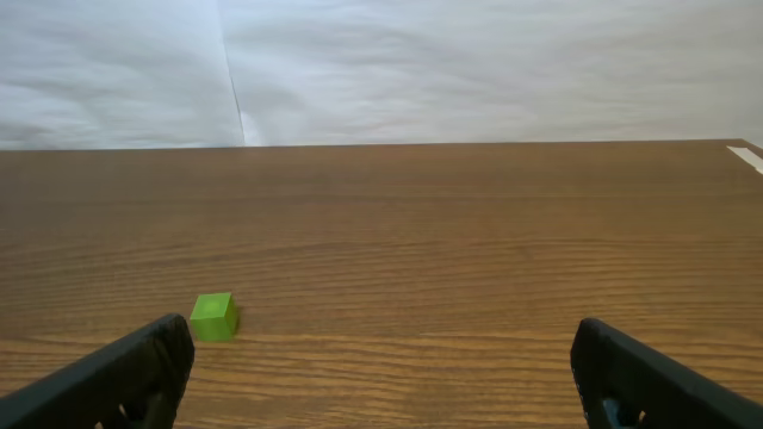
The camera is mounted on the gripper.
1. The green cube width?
3.5 centimeters
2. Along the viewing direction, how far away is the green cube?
30.0 centimeters
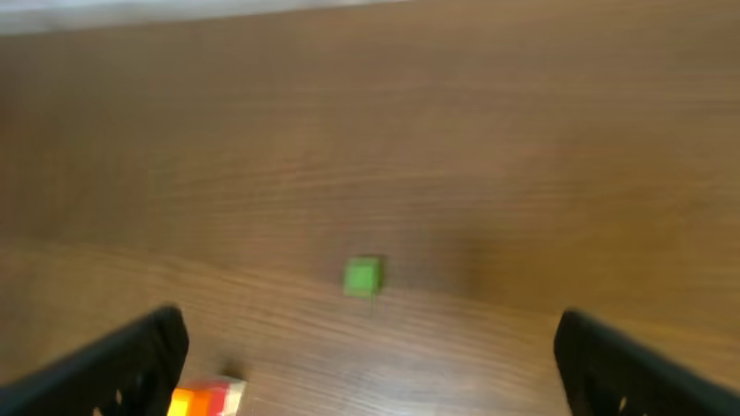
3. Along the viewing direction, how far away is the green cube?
34.0 centimeters
